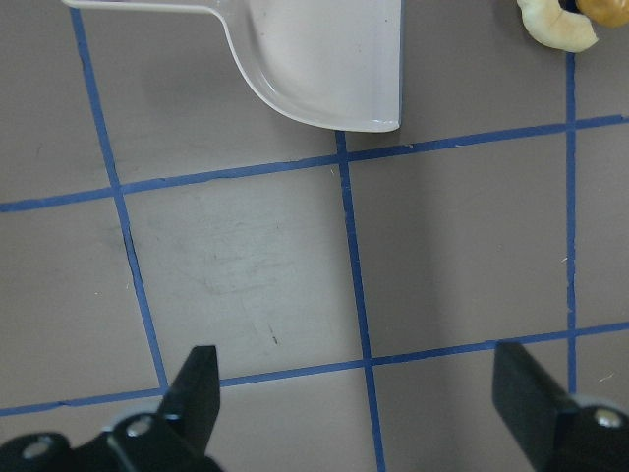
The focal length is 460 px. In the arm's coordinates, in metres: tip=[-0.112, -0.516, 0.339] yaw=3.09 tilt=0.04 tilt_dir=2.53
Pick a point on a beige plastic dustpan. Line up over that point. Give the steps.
Beige plastic dustpan: pixel (319, 59)
Where the gripper would land: (328, 198)
Offset right in the image ≈ -0.006 m
Offset up in the image ≈ 0.139 m
Image right, in the arm's axes = (cos(yaw), sin(yaw)) = (cos(3.09), sin(3.09)) = (-0.999, 0.052)
Image up, in the arm's axes = (-sin(yaw), cos(yaw)) = (-0.052, -0.999)
Move = offset right × image right + offset up × image up = -0.006 × (-0.999, 0.052) + 0.139 × (-0.052, -0.999) = (-0.001, -0.139) m
New position = tip + move = (-0.112, -0.516) + (-0.001, -0.139) = (-0.113, -0.655) m
Distance to move = √((-0.001)² + (-0.139)²) = 0.139 m
Lined up before the move (within 0.02 m)? 0.139 ≥ 0.02, so no
